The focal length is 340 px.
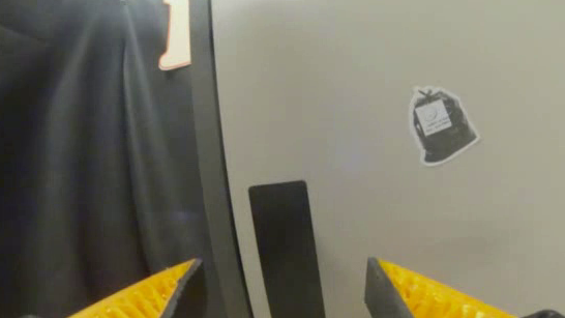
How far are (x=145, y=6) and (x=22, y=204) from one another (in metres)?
0.880

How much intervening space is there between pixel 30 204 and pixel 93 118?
13.27 inches

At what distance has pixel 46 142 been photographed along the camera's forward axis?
26.89 inches

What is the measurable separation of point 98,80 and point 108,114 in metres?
0.125

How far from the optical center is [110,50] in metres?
0.930

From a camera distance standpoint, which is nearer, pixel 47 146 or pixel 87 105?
pixel 47 146

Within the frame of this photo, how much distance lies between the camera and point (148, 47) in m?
0.987

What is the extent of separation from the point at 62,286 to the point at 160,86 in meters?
0.695

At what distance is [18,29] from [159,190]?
2.072 feet

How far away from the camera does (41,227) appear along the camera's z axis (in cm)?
61.4

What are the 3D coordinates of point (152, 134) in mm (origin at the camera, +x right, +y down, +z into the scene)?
(-366, -74, 906)

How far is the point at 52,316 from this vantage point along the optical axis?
541 mm

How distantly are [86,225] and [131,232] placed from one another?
0.464 feet

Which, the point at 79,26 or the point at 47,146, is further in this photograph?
the point at 79,26

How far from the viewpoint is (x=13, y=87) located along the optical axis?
2.005 feet

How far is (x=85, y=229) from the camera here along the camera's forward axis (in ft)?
2.338

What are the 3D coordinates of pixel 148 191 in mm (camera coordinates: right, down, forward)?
(-365, 106, 874)

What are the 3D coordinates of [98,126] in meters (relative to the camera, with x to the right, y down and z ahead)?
(-0.508, -0.090, 0.836)

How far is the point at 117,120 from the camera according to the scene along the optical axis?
0.899 meters

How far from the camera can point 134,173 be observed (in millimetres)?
890
